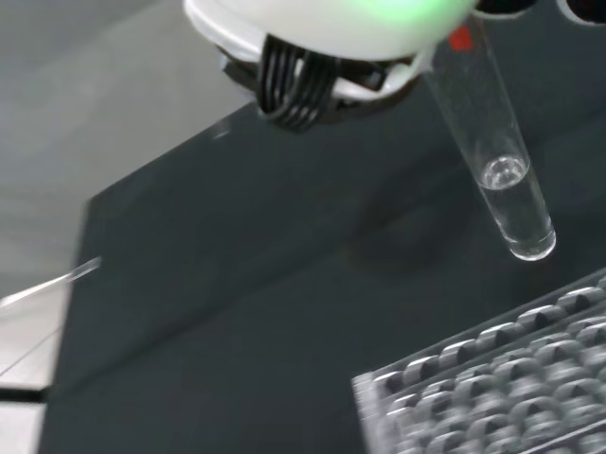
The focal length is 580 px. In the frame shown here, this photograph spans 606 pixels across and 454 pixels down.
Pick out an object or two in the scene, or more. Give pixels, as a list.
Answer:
- rack (492, 389)

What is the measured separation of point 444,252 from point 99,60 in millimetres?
859

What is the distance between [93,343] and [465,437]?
1.463ft

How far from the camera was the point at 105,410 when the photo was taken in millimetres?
584

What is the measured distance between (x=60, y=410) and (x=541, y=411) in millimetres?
486

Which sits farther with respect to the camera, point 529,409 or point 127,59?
point 127,59

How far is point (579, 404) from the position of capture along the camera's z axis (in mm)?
356

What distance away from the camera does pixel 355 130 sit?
0.658 m

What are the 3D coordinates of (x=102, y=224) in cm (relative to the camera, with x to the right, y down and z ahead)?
(-28.4, -0.5, 81.5)

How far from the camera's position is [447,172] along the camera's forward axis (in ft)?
1.800

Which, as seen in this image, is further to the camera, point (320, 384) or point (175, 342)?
point (175, 342)

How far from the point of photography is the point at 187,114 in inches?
44.33

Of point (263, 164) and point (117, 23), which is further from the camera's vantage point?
point (117, 23)

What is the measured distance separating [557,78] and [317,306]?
0.312 meters

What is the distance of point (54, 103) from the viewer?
3.931 feet

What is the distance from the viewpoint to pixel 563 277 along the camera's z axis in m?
0.428

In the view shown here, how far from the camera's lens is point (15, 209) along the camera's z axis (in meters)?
1.478

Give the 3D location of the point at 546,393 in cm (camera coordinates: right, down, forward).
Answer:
(15.1, 10.5, 36.7)
